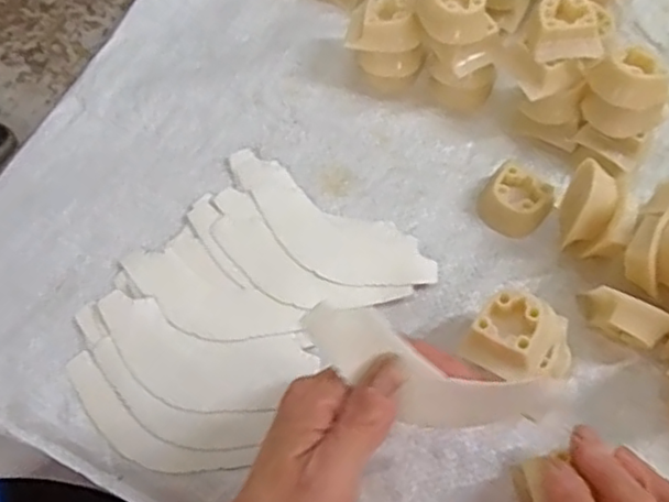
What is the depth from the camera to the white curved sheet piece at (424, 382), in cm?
27.7
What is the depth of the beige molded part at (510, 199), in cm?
40.8
